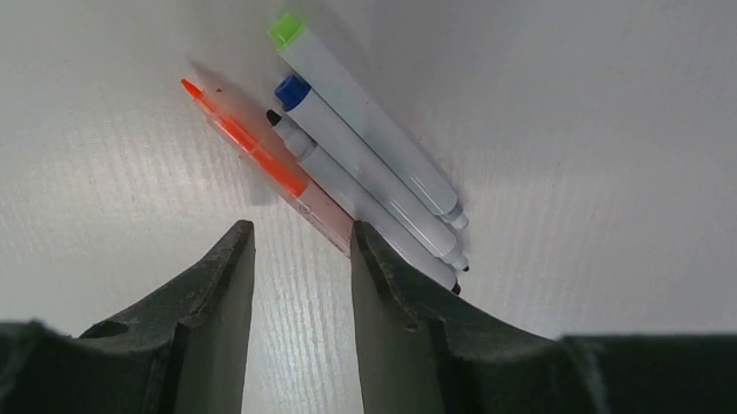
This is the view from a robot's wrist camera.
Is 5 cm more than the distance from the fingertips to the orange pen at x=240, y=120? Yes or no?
yes
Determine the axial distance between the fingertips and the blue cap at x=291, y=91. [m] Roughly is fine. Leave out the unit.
0.02
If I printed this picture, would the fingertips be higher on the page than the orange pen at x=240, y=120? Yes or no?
no
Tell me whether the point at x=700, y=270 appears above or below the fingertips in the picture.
below
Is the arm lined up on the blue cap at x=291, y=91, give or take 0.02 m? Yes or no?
no
